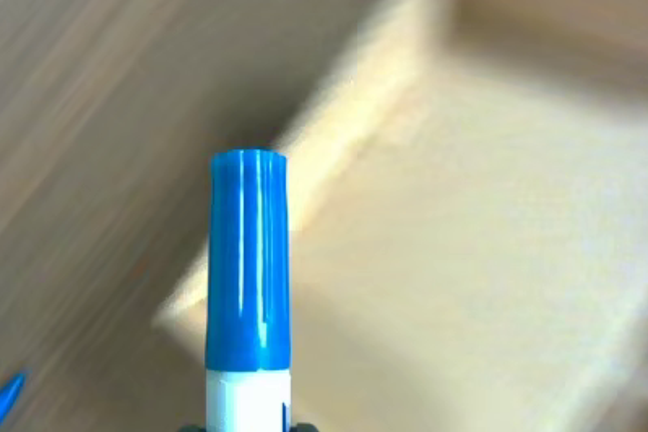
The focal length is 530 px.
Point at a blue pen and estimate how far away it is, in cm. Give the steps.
Position in the image: (247, 289)
Endpoints: (207, 352), (289, 352)
Span in the image = 289 − 207 = 82 px
Actual span ≈ 1.4 cm
Distance from the camera = focal length × actual span ÷ span in the image = 530 × 1.4 ÷ 82 = 9.0 cm
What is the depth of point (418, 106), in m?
0.24
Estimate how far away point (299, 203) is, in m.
0.23
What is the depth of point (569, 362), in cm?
18.6
